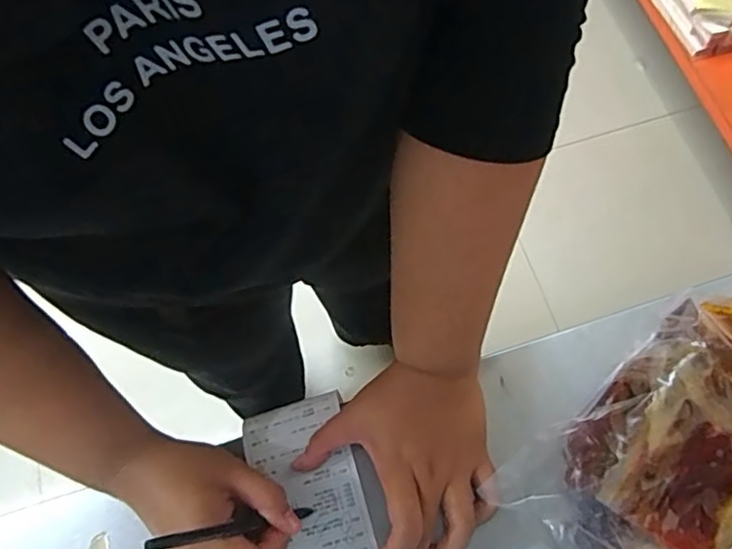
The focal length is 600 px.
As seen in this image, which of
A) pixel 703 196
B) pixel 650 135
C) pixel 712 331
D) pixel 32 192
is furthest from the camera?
pixel 650 135

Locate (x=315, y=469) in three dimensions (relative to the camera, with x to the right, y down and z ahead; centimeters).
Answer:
(-3.7, 14.8, 44.2)

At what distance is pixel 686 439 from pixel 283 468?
288mm

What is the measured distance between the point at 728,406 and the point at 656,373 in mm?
51

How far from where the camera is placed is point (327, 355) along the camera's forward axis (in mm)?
1303

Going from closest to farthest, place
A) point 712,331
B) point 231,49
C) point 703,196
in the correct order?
1. point 231,49
2. point 712,331
3. point 703,196

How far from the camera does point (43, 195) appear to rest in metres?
0.267

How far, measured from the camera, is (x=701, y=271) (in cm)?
141.5

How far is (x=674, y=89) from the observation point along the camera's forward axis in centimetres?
158.6

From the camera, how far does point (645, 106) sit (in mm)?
1638

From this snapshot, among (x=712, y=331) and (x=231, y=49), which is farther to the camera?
(x=712, y=331)

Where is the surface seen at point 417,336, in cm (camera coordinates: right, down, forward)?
(3.6, 4.3, 40.0)

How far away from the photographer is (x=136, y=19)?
229 millimetres

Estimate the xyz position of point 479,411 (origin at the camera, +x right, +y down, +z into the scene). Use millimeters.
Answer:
(86, 104, 437)

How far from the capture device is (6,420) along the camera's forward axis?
0.380 metres

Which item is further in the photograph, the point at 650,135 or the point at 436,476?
the point at 650,135

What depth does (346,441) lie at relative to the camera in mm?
431

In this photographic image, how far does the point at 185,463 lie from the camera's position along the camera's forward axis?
39.9 cm

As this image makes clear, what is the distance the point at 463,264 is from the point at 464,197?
0.050 m

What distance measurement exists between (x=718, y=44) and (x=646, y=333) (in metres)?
1.184

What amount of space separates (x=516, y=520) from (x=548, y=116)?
0.941ft

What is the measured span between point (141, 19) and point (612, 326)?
0.387 meters

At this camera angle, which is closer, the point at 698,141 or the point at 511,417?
the point at 511,417
